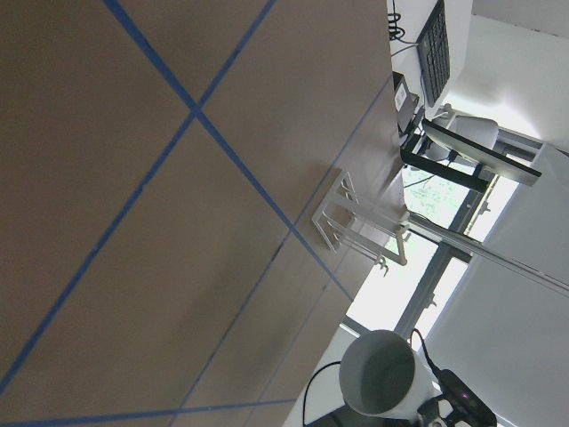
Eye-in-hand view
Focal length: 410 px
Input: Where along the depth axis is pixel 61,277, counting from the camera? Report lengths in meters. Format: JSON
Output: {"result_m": 0.420}
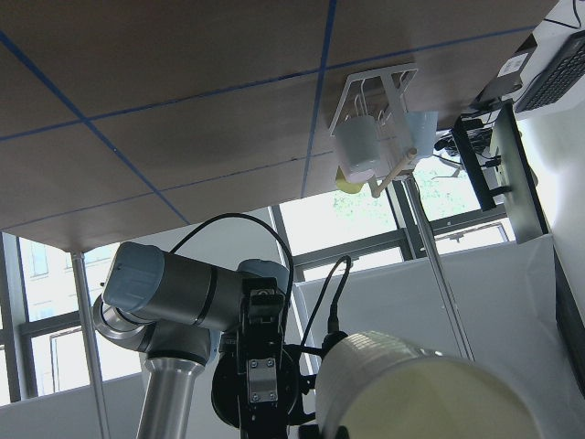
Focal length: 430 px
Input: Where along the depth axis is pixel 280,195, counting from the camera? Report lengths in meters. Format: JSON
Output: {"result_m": 1.379}
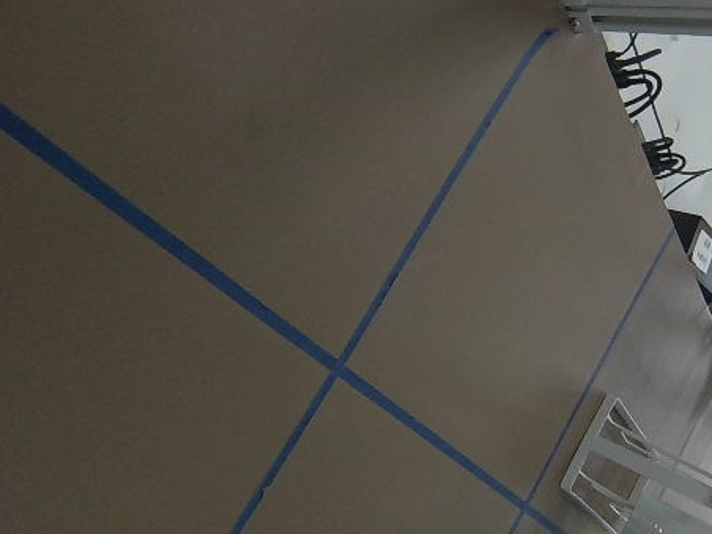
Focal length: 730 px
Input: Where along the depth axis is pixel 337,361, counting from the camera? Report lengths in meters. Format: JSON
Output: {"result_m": 0.562}
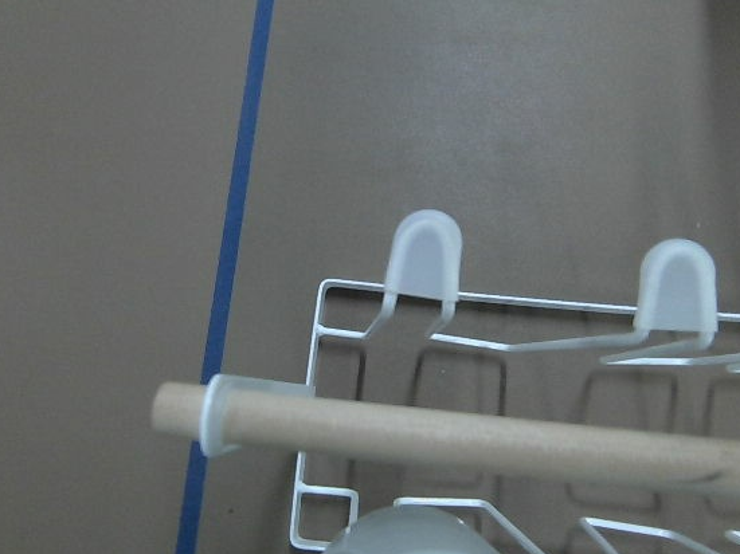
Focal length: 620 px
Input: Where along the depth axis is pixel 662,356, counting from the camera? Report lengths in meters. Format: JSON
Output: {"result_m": 0.314}
